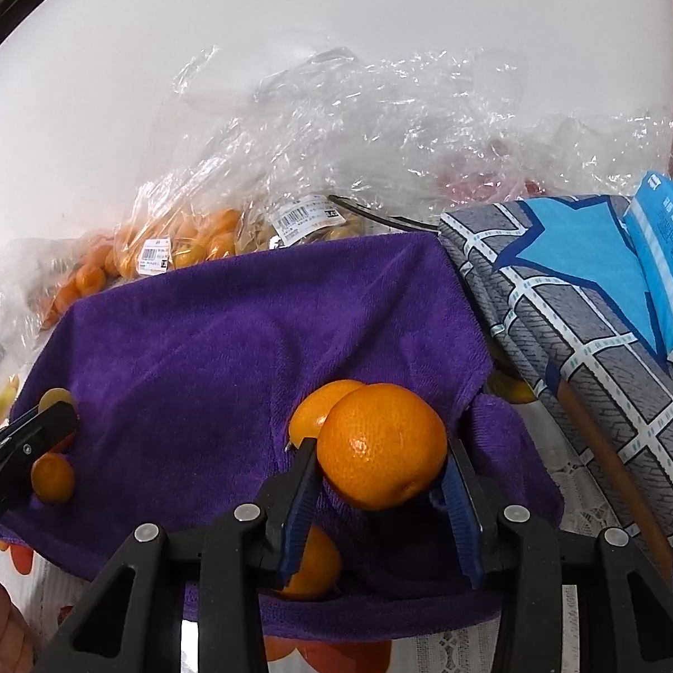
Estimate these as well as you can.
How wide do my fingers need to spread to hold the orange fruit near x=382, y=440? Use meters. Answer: 0.039 meters
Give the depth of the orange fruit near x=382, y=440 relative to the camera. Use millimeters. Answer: 96 millimeters
